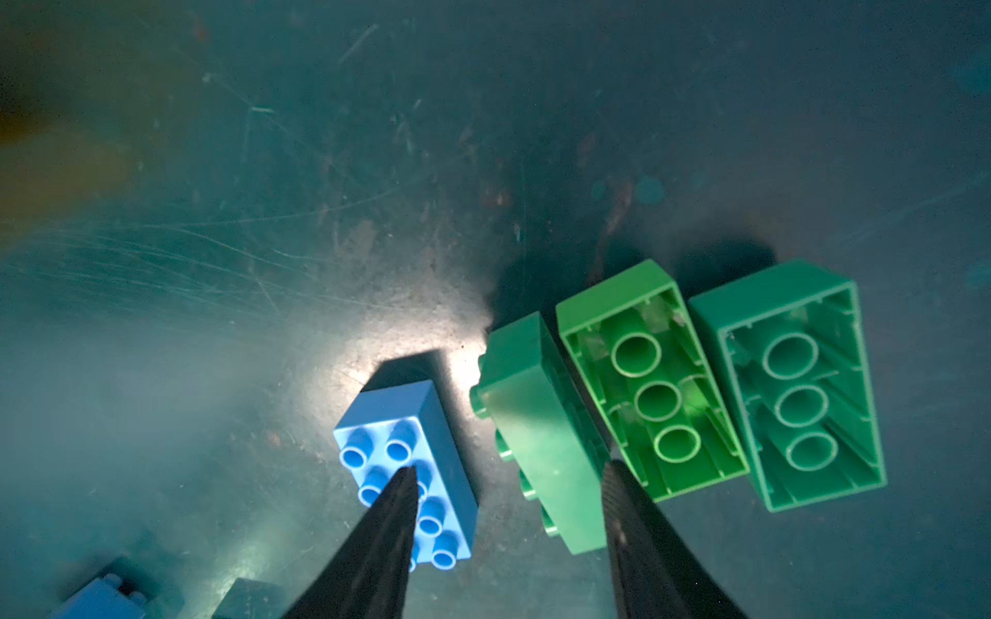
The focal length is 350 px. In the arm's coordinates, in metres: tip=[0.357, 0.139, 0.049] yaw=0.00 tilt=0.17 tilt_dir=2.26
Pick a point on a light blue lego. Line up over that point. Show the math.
Light blue lego: at (390, 433)
Going straight down, the gripper lands at: (496, 459)
Offset right in the image ≈ -0.036 m
Offset up in the image ≈ -0.001 m
Image right, in the arm's axes = (cos(yaw), sin(yaw)) = (cos(0.00), sin(0.00)) = (1.000, 0.000)
Image up, in the arm's axes = (-sin(yaw), cos(yaw)) = (0.000, 1.000)
Move = offset right × image right + offset up × image up = -0.036 × (1.000, 0.000) + (-0.001) × (0.000, 1.000) = (-0.036, -0.001) m
New position = tip + move = (0.357, 0.139) + (-0.036, -0.001) = (0.321, 0.138) m
Length of the move = √((-0.036)² + (-0.001)²) = 0.036 m
Lined up before moving (within 0.02 m)? 0.036 ≥ 0.02, so no
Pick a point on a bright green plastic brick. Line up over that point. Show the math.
Bright green plastic brick: at (779, 323)
Going straight down, the gripper lands at: (496, 459)
Offset right in the image ≈ 0.073 m
Offset up in the image ≈ 0.042 m
Image right, in the arm's axes = (cos(yaw), sin(yaw)) = (cos(0.00), sin(0.00)) = (1.000, 0.000)
Image up, in the arm's axes = (-sin(yaw), cos(yaw)) = (0.000, 1.000)
Move = offset right × image right + offset up × image up = 0.073 × (1.000, 0.000) + 0.042 × (0.000, 1.000) = (0.073, 0.042) m
New position = tip + move = (0.357, 0.139) + (0.073, 0.042) = (0.430, 0.181) m
Length of the move = √(0.073² + 0.042²) = 0.084 m
Lined up before moving (within 0.02 m)? 0.084 ≥ 0.02, so no
